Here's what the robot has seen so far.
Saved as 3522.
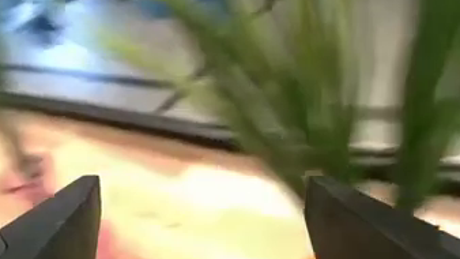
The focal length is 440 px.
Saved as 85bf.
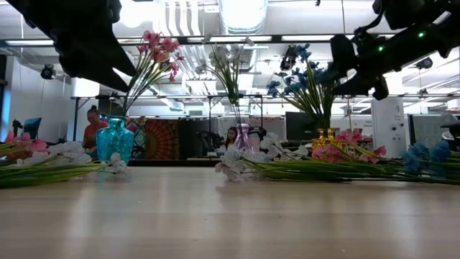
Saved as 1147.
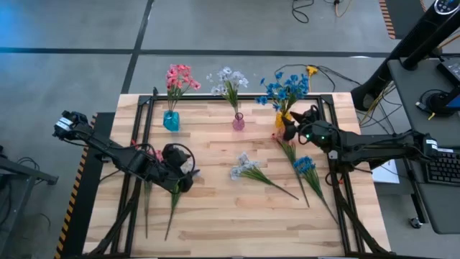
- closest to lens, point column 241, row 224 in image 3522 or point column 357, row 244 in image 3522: point column 357, row 244 in image 3522
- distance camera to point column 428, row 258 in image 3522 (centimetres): 7
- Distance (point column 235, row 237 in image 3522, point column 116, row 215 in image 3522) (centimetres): 11
